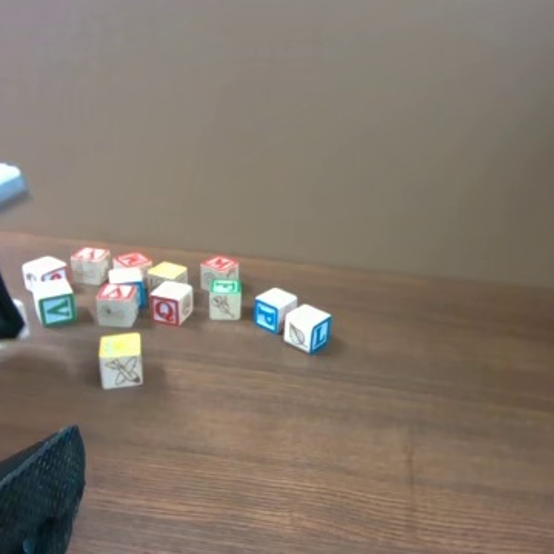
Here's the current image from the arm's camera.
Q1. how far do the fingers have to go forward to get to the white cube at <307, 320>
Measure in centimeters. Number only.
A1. 32.2

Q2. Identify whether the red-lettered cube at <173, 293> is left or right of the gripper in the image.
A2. left

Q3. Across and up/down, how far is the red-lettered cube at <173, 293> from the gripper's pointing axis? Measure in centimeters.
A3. left: 14.6; down: 14.1

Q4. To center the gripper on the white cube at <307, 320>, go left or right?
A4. left

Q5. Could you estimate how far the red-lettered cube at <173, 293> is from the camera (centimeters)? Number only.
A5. 47.3

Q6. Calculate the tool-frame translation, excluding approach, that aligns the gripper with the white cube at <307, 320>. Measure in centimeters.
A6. left: 1.8; down: 15.3

